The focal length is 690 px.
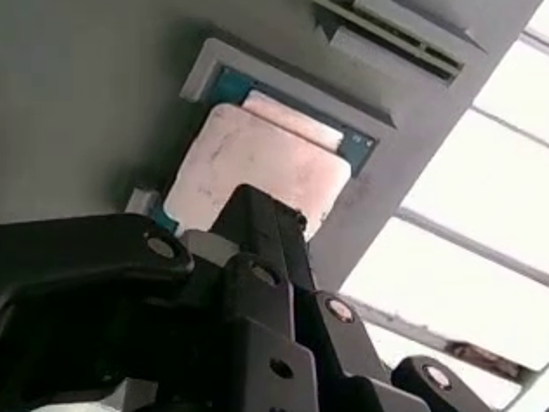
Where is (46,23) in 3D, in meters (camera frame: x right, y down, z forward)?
(-0.062, -0.049, 0.184)

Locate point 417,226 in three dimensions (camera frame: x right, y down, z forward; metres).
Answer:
(0.045, 0.007, 0.225)

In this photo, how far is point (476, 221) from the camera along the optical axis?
226 mm

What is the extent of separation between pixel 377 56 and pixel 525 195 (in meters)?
0.08

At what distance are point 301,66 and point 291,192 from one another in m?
0.03

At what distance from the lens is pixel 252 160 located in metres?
0.19

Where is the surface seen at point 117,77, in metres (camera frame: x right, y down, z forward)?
(-0.044, -0.036, 0.192)

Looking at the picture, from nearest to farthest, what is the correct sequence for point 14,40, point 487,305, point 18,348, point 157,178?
point 18,348, point 14,40, point 157,178, point 487,305

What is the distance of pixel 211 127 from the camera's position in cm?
18.5

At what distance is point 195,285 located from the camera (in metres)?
0.12

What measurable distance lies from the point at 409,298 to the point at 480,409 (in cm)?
12.1

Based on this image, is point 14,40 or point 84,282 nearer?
point 84,282

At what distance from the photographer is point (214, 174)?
0.19 m

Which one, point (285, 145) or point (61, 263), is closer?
point (61, 263)

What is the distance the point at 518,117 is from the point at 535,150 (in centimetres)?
1.3

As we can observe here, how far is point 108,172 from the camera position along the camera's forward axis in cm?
20.4

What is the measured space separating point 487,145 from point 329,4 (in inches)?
3.12

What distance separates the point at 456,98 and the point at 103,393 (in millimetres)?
133

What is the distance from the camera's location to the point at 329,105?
18.8cm

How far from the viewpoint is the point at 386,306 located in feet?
0.79

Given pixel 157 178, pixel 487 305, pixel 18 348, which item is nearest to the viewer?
pixel 18 348

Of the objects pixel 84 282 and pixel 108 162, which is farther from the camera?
pixel 108 162

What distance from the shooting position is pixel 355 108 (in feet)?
0.62
